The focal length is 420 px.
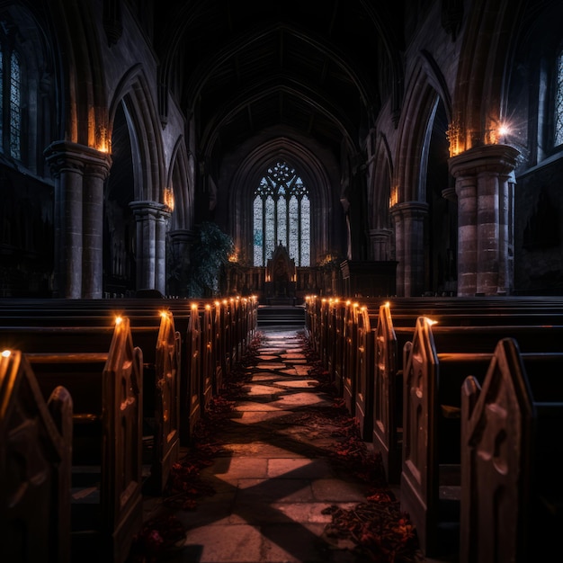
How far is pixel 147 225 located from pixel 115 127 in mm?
7184

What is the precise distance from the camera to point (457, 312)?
3553 mm

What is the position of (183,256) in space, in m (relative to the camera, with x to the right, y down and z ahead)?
(-4.15, -1.04, 17.77)

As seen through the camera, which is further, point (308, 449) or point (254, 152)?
point (254, 152)

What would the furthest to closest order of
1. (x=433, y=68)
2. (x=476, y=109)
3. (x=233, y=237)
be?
1. (x=233, y=237)
2. (x=433, y=68)
3. (x=476, y=109)

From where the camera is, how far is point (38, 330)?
90.4 inches

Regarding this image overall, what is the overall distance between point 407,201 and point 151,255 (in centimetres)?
834

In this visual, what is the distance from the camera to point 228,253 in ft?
58.6

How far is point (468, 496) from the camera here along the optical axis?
144cm

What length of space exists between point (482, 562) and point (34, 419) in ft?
4.71

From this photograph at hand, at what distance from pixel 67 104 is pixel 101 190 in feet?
5.67

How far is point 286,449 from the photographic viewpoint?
3.08 m

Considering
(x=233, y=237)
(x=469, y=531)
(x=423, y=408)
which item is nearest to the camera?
(x=469, y=531)

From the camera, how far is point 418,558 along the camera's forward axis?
1.77 m

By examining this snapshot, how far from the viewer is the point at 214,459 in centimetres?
289

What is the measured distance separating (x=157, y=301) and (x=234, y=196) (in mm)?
18892

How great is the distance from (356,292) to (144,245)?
22.5 ft

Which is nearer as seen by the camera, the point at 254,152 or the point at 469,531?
the point at 469,531

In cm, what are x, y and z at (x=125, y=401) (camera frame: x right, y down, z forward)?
(-68, 52, 183)

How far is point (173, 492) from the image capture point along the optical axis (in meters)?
2.38

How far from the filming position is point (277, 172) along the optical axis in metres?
26.0

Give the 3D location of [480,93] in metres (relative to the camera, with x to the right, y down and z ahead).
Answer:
(4.06, -3.82, 8.59)

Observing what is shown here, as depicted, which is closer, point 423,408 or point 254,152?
point 423,408
